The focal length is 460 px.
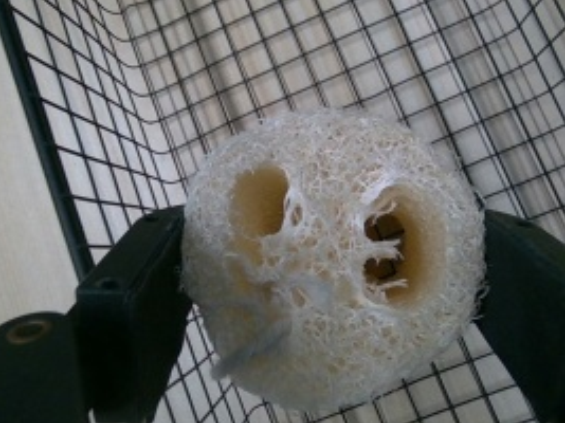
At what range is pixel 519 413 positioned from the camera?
164mm

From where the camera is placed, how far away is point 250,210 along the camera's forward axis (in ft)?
0.283

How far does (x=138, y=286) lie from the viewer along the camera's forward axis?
0.070m

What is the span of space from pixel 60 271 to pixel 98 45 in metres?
0.098

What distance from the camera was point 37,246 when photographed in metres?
0.195

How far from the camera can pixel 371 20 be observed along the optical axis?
0.592 ft

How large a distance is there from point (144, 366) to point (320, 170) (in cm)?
4.4

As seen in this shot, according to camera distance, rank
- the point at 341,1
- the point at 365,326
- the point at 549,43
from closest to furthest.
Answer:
1. the point at 365,326
2. the point at 549,43
3. the point at 341,1

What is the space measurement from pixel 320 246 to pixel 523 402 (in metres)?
0.132

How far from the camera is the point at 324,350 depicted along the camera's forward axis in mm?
80

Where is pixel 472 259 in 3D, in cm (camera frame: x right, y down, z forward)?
(3.6, 0.9, 8.7)

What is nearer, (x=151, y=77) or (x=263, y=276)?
(x=263, y=276)

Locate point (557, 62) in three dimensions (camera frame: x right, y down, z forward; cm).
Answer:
(9.3, -5.1, 15.4)

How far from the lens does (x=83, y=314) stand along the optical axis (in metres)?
0.068

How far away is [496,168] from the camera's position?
17.0 centimetres

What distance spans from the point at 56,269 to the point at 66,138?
0.056m

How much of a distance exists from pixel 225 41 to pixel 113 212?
0.085m

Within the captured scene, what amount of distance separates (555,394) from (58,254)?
0.184 m

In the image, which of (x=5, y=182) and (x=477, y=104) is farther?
(x=5, y=182)

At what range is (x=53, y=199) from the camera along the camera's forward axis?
0.351ft

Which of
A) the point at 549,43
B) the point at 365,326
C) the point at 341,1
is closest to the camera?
the point at 365,326

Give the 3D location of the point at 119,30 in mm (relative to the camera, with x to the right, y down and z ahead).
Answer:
(-70, -78, 196)

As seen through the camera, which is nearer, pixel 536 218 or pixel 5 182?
pixel 536 218
